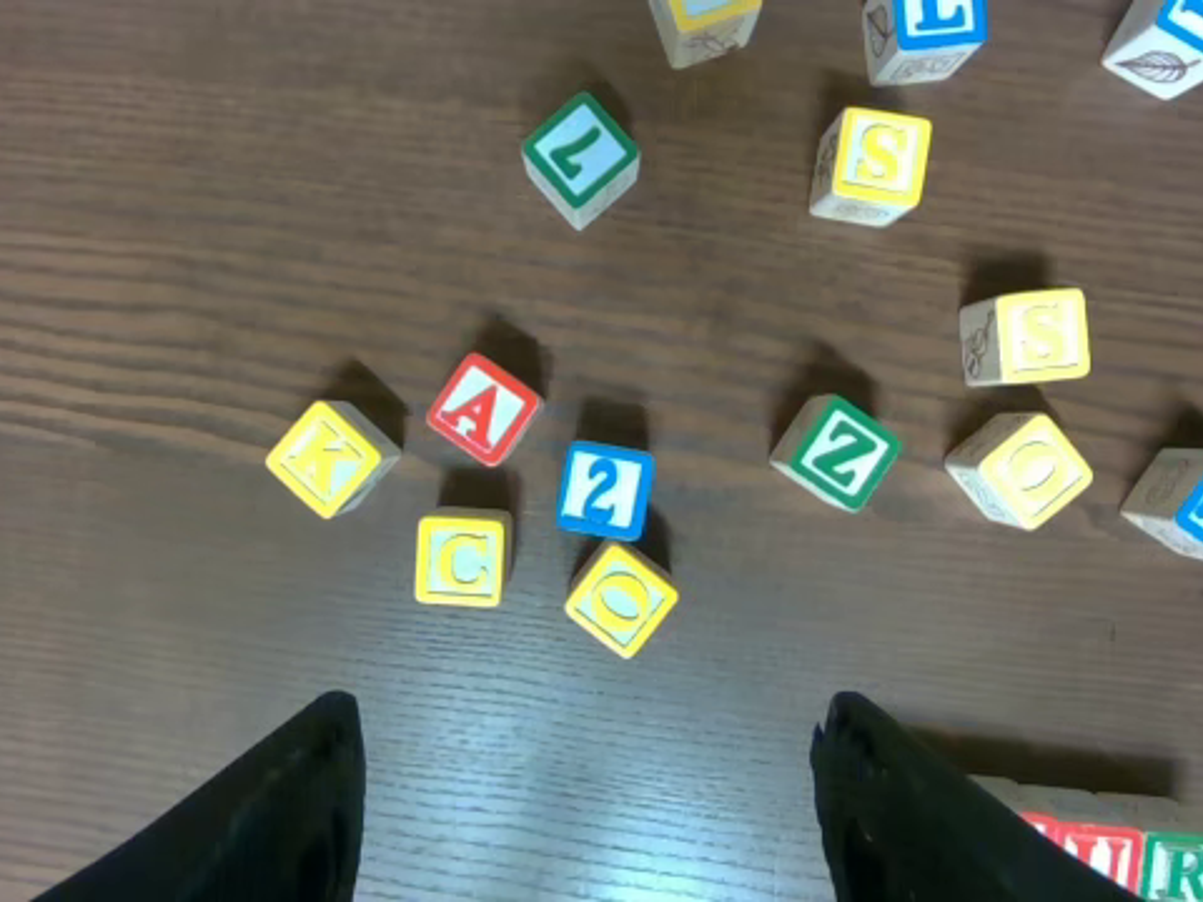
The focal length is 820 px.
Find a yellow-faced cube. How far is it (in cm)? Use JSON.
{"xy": [622, 597], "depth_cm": 27.9}
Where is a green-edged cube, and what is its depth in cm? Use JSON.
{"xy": [835, 454], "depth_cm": 27.6}
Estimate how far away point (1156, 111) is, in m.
0.30
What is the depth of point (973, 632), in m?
0.31
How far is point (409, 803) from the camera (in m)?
0.32
